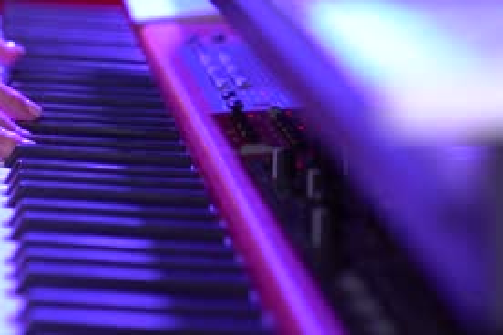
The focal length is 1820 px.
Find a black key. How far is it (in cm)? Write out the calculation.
Position in the image: (144, 301)
Edges: (24, 294), (261, 310)
Span in the image = sqrt((261 - 24)^2 + (310 - 294)^2) = 238 px
True span: about 9.2 cm
Depth = focal length * true span / span in the image = 1820 * 9.2 / 238 = 70.4 cm
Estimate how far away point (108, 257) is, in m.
0.735
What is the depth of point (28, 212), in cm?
77.3
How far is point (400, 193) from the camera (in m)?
0.583
